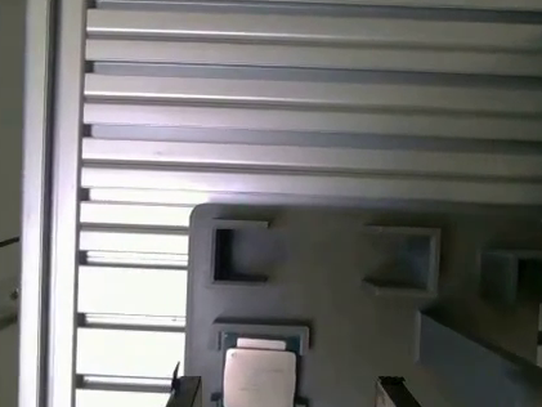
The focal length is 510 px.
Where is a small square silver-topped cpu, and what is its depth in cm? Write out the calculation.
Position in the image: (258, 376)
Edge pixels: (222, 382), (294, 386)
Apparent span = √((294 - 222)² + (386 - 382)²) = 72 px
Physical span ≈ 4.2 cm
Distance = focal length × physical span / apparent span = 510 × 4.2 / 72 = 29.8 cm
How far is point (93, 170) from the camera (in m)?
0.318
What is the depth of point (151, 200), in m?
0.319
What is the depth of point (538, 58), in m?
0.310
